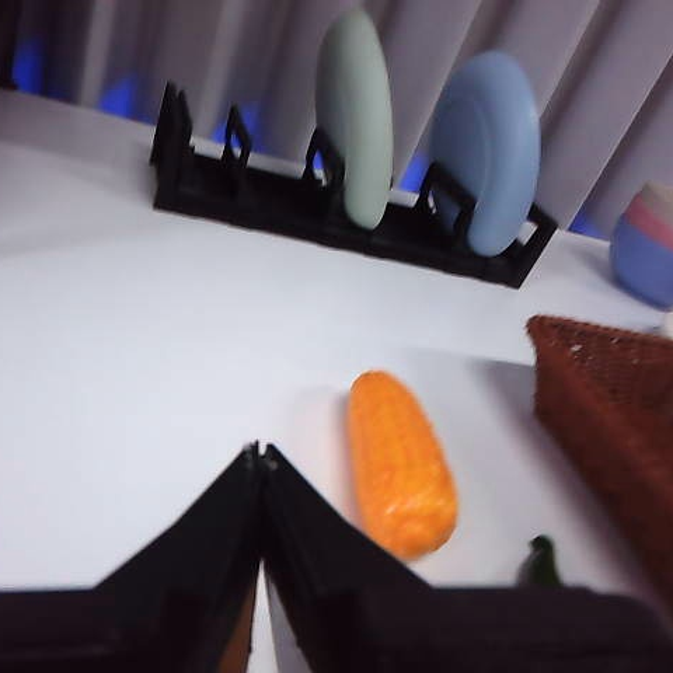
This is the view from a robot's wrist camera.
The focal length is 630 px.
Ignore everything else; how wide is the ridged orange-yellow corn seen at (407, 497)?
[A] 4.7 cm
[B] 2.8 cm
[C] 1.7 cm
[A] 4.7 cm
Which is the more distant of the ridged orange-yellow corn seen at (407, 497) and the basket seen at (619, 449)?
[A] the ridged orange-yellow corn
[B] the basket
[B] the basket
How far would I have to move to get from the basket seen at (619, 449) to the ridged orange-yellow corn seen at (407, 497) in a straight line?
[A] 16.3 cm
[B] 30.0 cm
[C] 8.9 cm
[A] 16.3 cm
